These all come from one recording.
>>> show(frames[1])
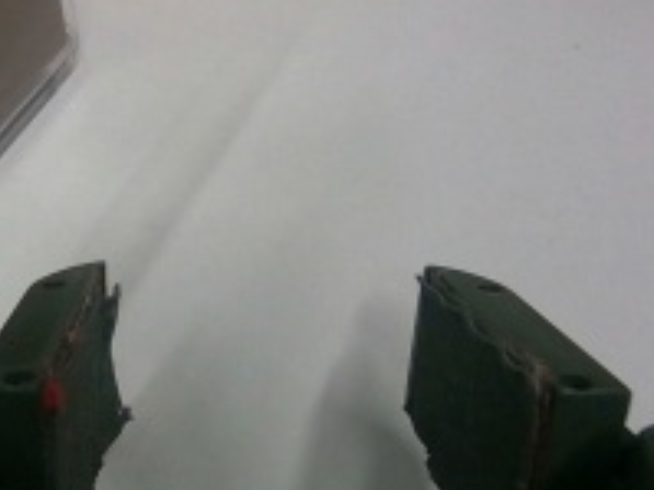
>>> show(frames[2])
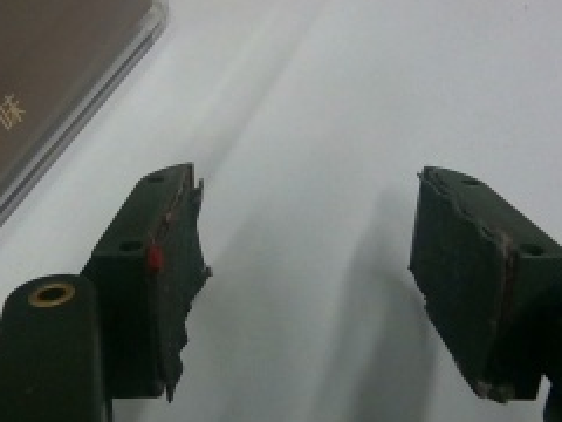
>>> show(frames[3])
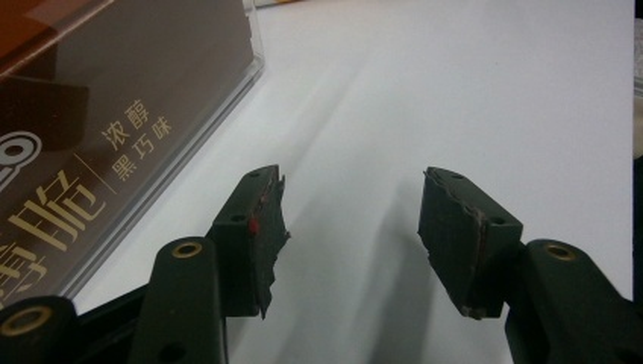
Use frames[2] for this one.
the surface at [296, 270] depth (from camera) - 11.5 cm
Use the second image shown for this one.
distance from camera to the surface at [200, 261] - 11.1 cm
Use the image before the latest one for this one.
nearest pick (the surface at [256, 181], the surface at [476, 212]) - the surface at [476, 212]
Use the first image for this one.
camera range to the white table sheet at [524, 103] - 16.5 cm
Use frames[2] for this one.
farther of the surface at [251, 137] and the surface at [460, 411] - the surface at [251, 137]
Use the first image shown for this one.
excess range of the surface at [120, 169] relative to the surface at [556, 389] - 7.4 cm
